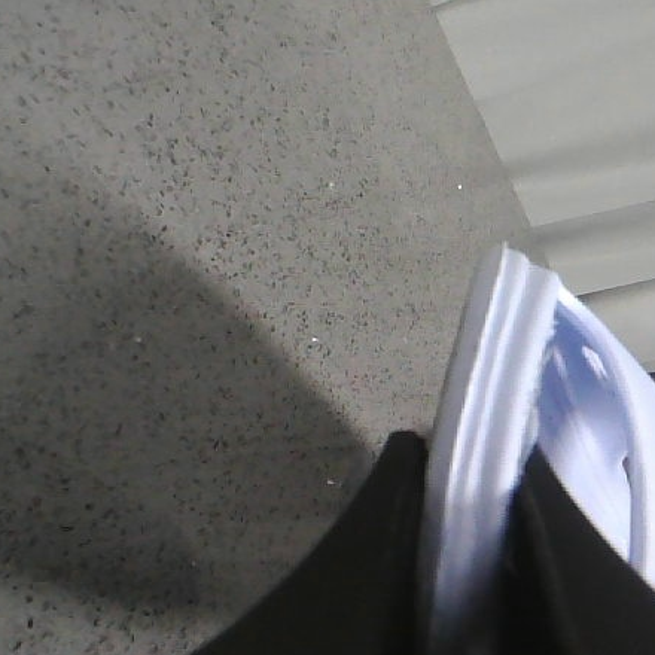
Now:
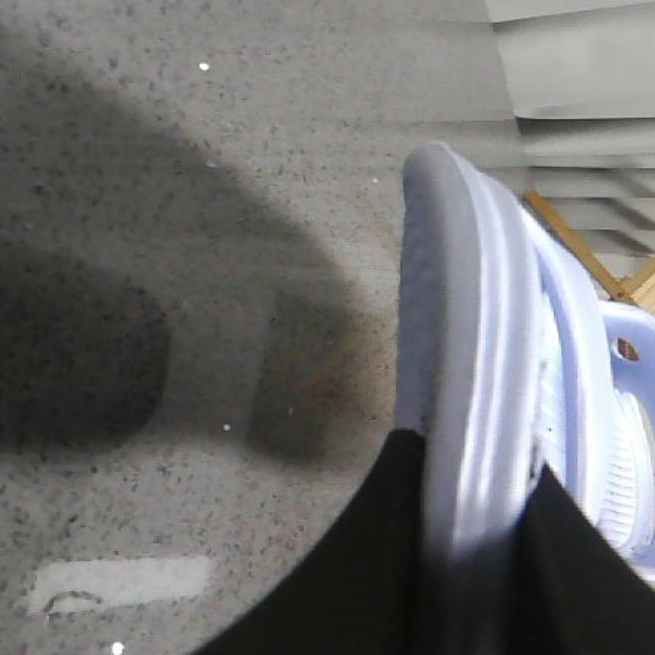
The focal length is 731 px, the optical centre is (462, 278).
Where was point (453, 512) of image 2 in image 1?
moved
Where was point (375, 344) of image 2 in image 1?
hidden
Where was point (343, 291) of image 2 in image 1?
hidden
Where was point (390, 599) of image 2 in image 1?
on the gripper
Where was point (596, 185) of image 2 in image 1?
out of view
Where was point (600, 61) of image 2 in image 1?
out of view
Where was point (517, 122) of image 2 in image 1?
hidden
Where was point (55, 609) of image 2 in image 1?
out of view
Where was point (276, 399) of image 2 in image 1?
out of view
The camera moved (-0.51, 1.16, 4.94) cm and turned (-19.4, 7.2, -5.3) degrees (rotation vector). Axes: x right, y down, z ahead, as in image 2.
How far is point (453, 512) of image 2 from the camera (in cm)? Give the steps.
Same point in image 1: it moved, so can't triangulate
Depth ≈ 9.3 cm
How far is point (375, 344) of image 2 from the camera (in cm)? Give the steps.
Same point in image 1: hidden, so can't triangulate
Depth ≈ 45.6 cm
